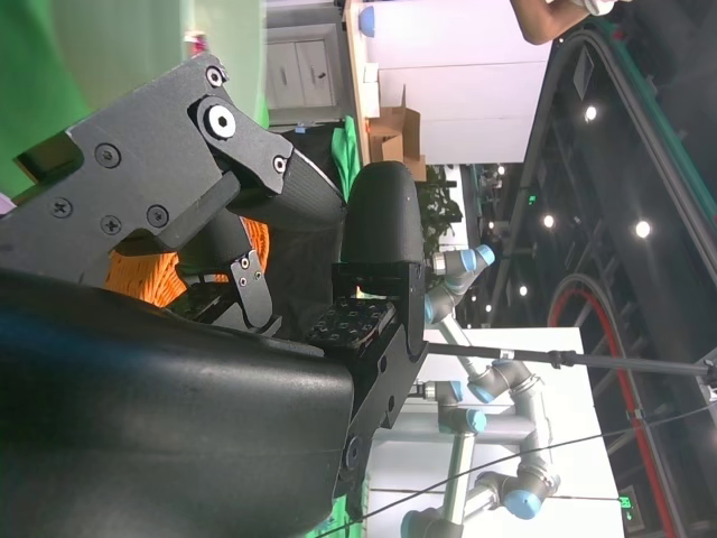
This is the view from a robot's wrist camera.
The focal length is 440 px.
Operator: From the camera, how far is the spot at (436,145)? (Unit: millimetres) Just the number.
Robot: 2991
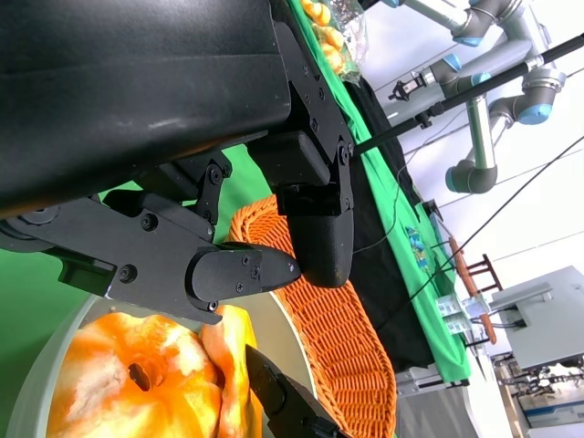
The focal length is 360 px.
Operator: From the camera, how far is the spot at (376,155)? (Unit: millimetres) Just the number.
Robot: 1031
